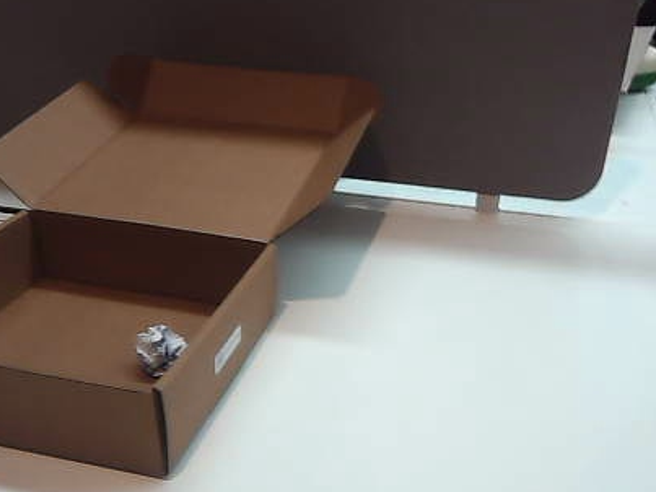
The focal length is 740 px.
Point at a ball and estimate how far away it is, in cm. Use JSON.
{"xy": [158, 349], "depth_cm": 48.7}
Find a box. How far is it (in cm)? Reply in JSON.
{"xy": [38, 398], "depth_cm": 40.6}
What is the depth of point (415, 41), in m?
0.670
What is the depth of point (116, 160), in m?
0.648
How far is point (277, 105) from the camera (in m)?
0.692
